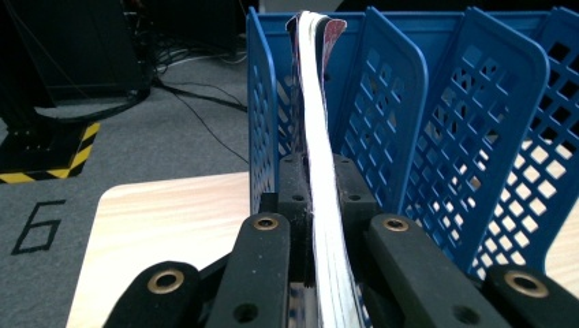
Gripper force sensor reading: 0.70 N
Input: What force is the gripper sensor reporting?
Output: The gripper force sensor reports 0.70 N.
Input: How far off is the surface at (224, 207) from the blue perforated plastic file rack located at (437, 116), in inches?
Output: 11.1
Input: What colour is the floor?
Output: The floor is grey.
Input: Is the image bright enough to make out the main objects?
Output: Yes, the lighting is good enough to see the main objects clearly, though the upper left background is dark.
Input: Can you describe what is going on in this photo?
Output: A black gripper is holding a thin item with white page-like edges, seen edge-on, next to a blue plastic rack with perforated dividers. The rack stands on a light wood-coloured surface. Behind it there is a grey floor with cables and black-and-yellow striped tape.
